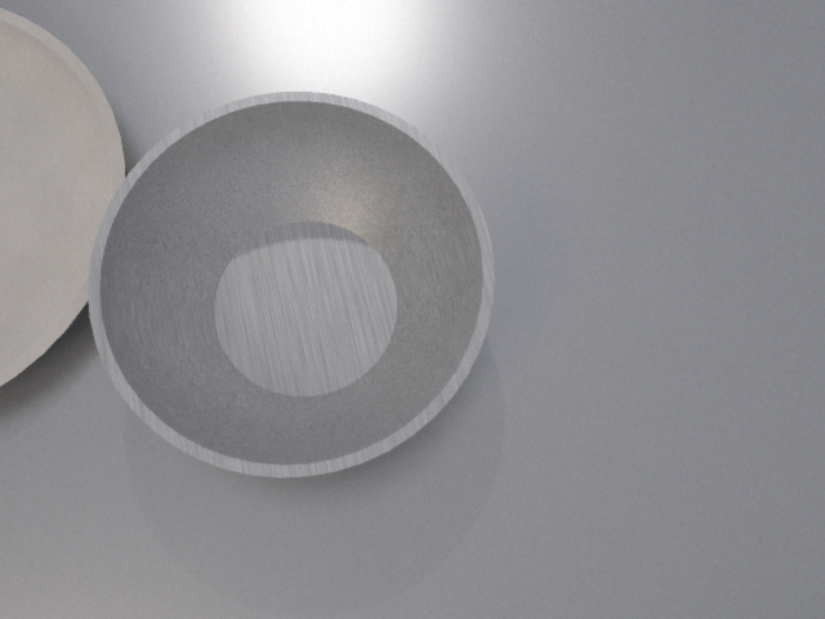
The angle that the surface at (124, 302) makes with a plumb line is 26°.
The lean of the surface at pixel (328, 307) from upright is 90°.
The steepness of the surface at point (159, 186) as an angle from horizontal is 70°.
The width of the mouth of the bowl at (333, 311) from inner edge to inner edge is 116 mm.
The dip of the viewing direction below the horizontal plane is 74°.
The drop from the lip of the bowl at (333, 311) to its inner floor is 38 mm.
